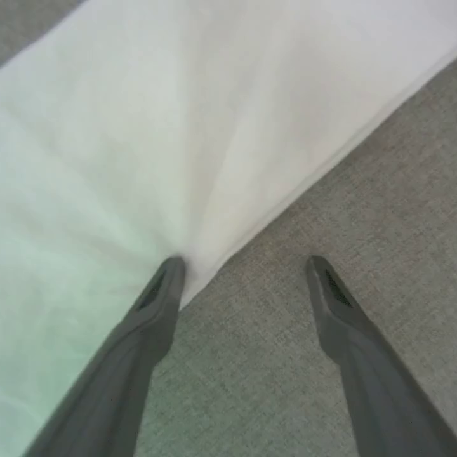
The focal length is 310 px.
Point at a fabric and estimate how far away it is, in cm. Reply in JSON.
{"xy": [136, 143], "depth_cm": 9.5}
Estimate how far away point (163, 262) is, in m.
0.096
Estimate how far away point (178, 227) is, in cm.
9.6
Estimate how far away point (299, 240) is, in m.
0.101
